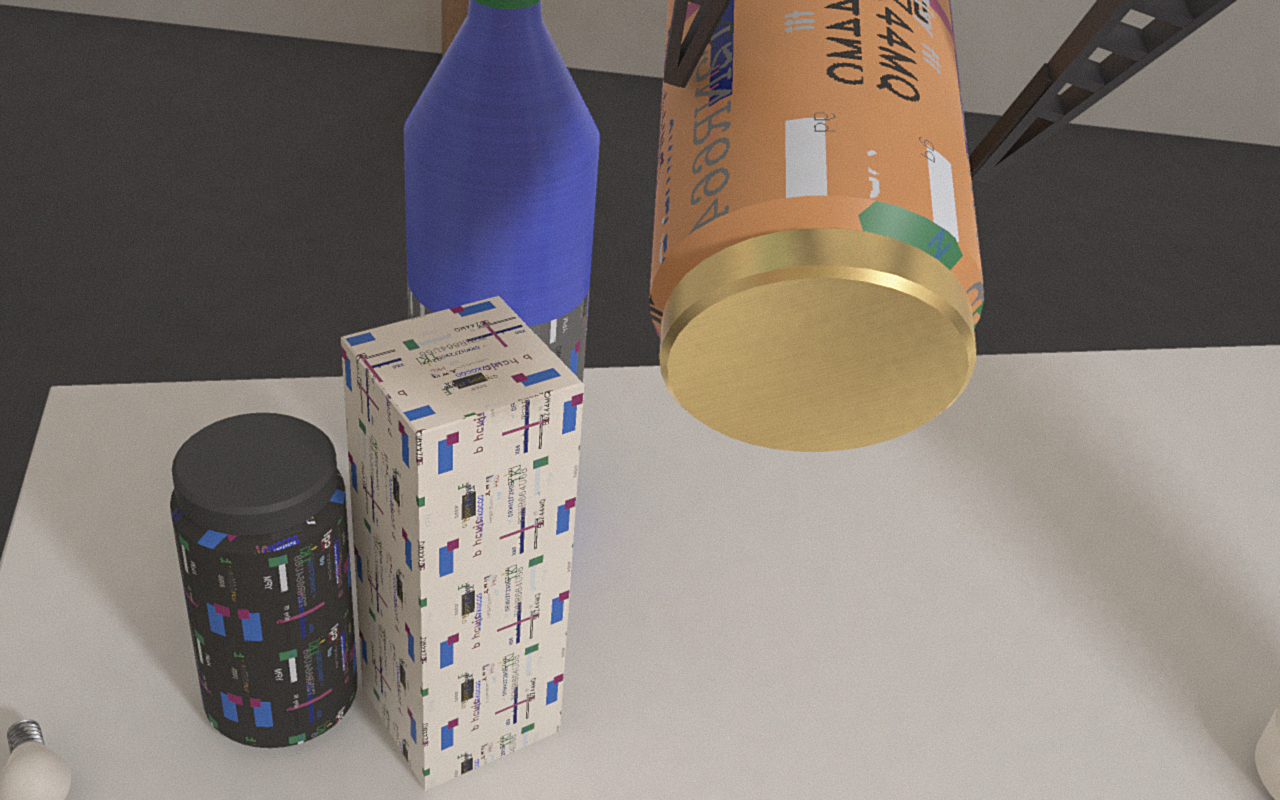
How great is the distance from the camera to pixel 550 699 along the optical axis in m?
0.613

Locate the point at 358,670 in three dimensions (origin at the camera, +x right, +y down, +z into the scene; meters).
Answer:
(-0.136, 0.131, 0.652)

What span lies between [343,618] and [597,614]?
5.94 inches

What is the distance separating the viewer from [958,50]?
2.988 meters

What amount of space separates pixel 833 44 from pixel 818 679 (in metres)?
0.407

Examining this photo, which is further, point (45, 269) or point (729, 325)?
point (45, 269)

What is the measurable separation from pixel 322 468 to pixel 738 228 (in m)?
0.286

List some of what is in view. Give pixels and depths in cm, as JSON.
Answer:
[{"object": "jar", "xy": [817, 224], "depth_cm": 31.0}]

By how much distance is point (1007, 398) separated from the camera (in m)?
0.880

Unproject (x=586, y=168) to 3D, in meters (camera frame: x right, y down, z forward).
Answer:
(-0.024, -0.103, 0.598)

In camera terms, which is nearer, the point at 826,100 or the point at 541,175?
the point at 826,100

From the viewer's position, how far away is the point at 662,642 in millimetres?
683

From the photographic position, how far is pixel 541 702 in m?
0.610

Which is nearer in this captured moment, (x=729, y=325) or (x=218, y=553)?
(x=729, y=325)

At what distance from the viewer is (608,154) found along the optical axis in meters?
2.751

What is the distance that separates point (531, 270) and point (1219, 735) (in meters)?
0.405

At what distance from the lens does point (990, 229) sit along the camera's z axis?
262.7 cm

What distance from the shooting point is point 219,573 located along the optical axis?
1.774ft
